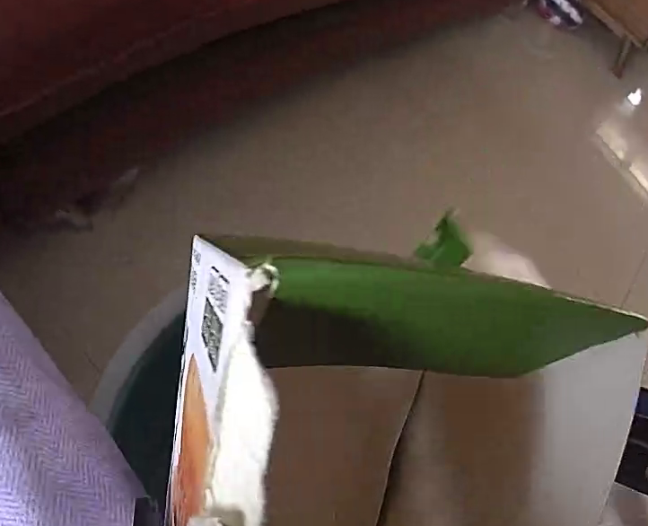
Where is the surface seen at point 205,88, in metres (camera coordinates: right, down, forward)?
(-0.127, -0.209, 0.624)

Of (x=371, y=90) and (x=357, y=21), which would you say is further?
(x=371, y=90)

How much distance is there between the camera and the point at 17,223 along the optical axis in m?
0.549

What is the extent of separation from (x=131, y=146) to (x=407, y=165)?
530 mm

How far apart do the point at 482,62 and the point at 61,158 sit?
1096mm

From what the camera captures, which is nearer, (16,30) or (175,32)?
(16,30)

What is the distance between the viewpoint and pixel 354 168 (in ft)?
3.080

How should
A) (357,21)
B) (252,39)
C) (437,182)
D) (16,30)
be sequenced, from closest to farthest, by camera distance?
(16,30), (252,39), (357,21), (437,182)

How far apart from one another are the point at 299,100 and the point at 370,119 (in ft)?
0.443

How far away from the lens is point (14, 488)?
122 millimetres

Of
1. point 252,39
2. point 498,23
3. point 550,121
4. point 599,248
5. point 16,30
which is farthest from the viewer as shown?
point 498,23

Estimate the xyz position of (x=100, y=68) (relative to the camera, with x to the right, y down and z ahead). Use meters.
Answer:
(-0.183, -0.180, 0.443)

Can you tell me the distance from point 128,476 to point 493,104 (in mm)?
1219

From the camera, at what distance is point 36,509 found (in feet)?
0.398

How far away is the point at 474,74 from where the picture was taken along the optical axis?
1.244m

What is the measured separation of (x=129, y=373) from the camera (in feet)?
0.719

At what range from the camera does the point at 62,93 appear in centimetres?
42.7

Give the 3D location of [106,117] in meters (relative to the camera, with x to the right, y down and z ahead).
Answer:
(-0.214, -0.159, 0.530)

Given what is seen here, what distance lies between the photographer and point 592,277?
102.1 centimetres

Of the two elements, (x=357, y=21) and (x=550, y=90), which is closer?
(x=357, y=21)

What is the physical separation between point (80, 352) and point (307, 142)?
0.519m

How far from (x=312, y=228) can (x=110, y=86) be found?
1.366ft

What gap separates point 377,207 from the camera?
908 millimetres
